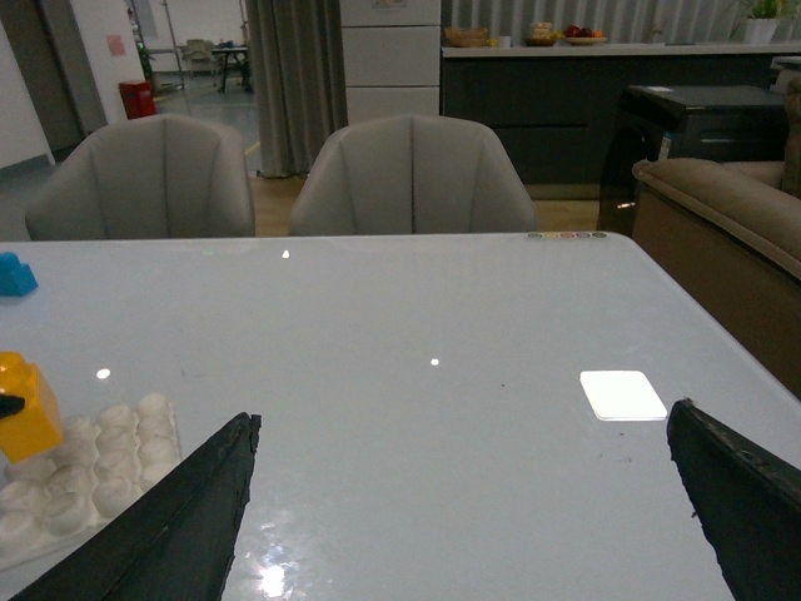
Query: From the wrist cam's point of view, where is the yellow block relative to the gripper's aim, horizontally and vertically?
1: 26.5 centimetres left / 17.6 centimetres up 2: 26.5 centimetres left / 17.6 centimetres down 3: 26.5 centimetres right / 17.6 centimetres up 4: 26.5 centimetres right / 17.6 centimetres down
Result: 2: 26.5 centimetres left / 17.6 centimetres down
Query: How far ahead, along the approach direction, is the yellow block from the gripper fingers?
1: 17.5 centimetres 2: 10.2 centimetres
Result: 1: 17.5 centimetres
